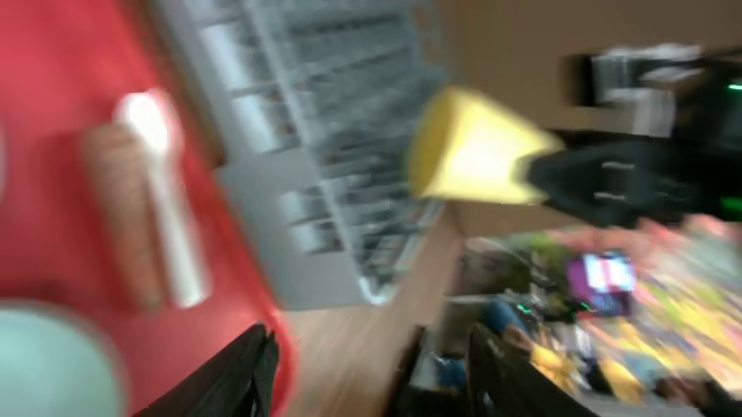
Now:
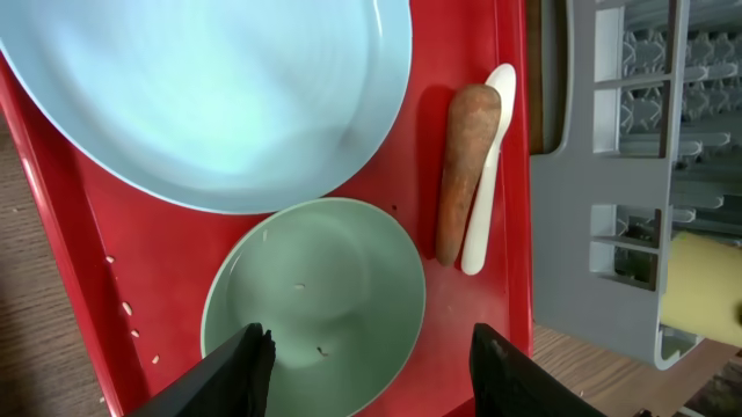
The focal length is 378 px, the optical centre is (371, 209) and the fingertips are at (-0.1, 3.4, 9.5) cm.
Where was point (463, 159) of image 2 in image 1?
[116, 204]
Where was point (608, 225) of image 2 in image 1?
[295, 210]
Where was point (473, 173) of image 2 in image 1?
[137, 213]
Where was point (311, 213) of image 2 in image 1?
out of view
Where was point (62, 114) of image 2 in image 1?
out of view
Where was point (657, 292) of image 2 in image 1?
[346, 250]
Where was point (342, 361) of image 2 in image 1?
out of view
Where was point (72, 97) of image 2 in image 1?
out of view
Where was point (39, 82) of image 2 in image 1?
out of view
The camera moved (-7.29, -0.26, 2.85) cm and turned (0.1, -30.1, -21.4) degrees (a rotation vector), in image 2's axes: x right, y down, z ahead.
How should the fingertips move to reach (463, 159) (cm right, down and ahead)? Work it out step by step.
In image 1: (116, 204)
Lens distortion: small
Without the rotation = (116, 204) rotated by (-0.1, 30.1, 21.4) degrees = (357, 161)
Disparity in x = 357 - 463 = -106 px
Pixels from centre = 357 - 371 = -14 px
Depth = (focal length × move right - pixels from centre × move ahead) / disparity = (378 × (-7.29) - (-14) × 2.85) / (-106) = (-2755.62 - (-39.9)) / (-106) = -2715.72 / (-106) = 25.6 cm
Right of the camera = (x - centre x) × depth / focal length = (463 - 371) × 25.6 / 378 = 6.2 cm
Down from the camera = (y - centre y) × depth / focal length = (159 - 209) × 25.6 / 378 = -3.4 cm
Offset = (right, down, depth) - fingertips = (6.2, -3.4, 25.6) - (-0.1, 3.4, 9.5) = (6.3, -6.8, 16.1) cm
Between the fingers? no
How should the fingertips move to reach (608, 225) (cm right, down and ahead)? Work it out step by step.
In image 1: (295, 210)
Lens distortion: small
Without the rotation = (295, 210) rotated by (-0.1, 30.1, 21.4) degrees = (499, 220)
Disparity in x = 499 - 608 = -109 px
Pixels from centre = 499 - 371 = 128 px
Depth = (focal length × move right - pixels from centre × move ahead) / disparity = (378 × (-7.29) - 128 × 2.85) / (-109) = (-2755.62 - 364.8) / (-109) = -3120.42 / (-109) = 28.6 cm
Right of the camera ≈ 18.1 cm
Down from the camera ≈ 1.2 cm
Offset = (right, down, depth) - fingertips = (18.1, 1.2, 28.6) - (-0.1, 3.4, 9.5) = (18.2, -2.2, 19.1) cm
Between the fingers? no
